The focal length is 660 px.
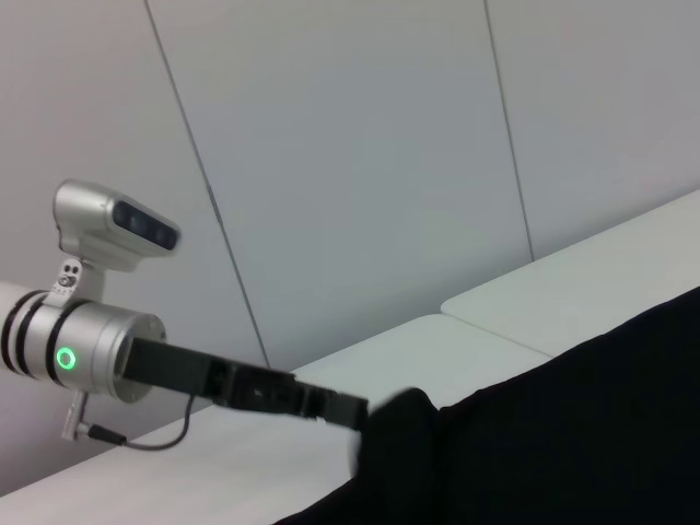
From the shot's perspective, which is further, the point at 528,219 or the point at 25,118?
the point at 528,219

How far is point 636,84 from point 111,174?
0.686m

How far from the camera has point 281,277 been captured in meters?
0.790

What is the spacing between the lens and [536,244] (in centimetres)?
91.5

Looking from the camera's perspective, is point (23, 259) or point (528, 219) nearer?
point (23, 259)

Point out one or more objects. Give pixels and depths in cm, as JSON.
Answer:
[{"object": "shirt", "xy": [591, 427], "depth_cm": 49.1}, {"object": "grey panelled wall", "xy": [361, 142], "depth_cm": 79.0}]

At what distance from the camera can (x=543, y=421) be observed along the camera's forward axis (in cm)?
51.4

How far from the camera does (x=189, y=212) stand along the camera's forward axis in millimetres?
735

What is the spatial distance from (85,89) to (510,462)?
0.531 m

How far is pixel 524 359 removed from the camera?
627 mm

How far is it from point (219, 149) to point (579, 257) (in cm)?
46.2

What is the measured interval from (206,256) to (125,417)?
0.203 m

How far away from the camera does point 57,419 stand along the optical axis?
72.6 cm

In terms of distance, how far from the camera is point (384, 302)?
0.849 meters

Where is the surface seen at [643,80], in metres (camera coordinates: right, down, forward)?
(0.391, -0.251, 0.910)

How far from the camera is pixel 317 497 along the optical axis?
1.662 ft

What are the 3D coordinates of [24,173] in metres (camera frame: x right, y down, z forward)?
(-0.330, -0.091, 0.666)

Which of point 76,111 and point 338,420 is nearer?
point 338,420
